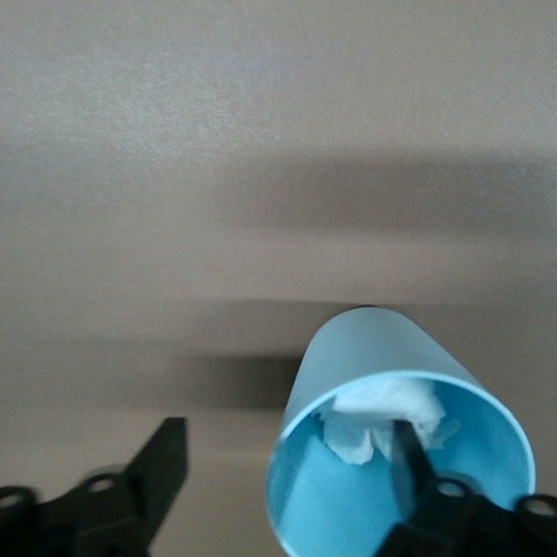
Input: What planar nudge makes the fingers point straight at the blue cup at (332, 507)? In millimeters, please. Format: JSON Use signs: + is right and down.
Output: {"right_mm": 16, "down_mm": 14}
